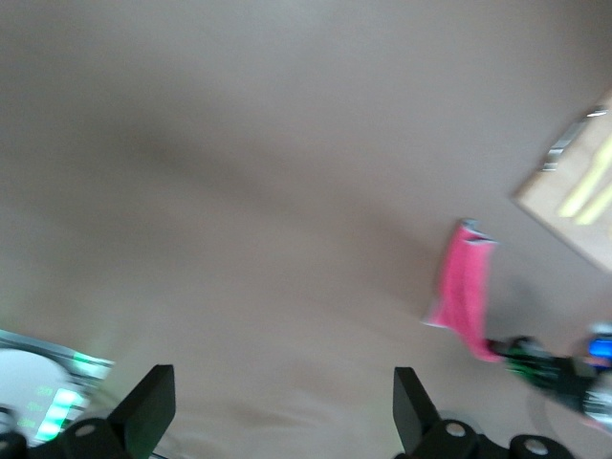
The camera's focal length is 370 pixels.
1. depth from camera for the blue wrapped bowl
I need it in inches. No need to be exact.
I don't see the blue wrapped bowl anywhere in the frame.
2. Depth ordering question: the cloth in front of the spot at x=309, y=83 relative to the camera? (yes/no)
no
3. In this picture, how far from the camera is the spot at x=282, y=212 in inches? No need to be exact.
21 inches
